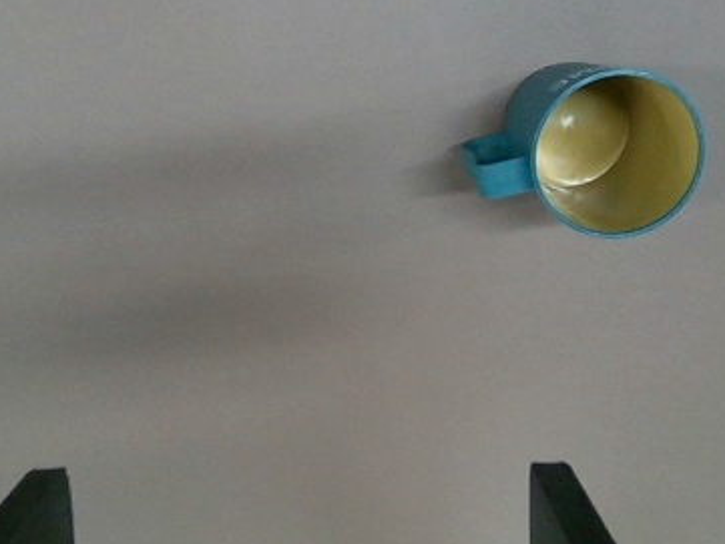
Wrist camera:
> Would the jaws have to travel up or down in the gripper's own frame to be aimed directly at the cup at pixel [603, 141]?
up
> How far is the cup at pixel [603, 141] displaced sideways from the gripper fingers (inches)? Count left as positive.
-6.4
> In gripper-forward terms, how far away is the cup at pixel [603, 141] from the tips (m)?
0.300
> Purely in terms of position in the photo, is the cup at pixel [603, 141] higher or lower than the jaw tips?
higher
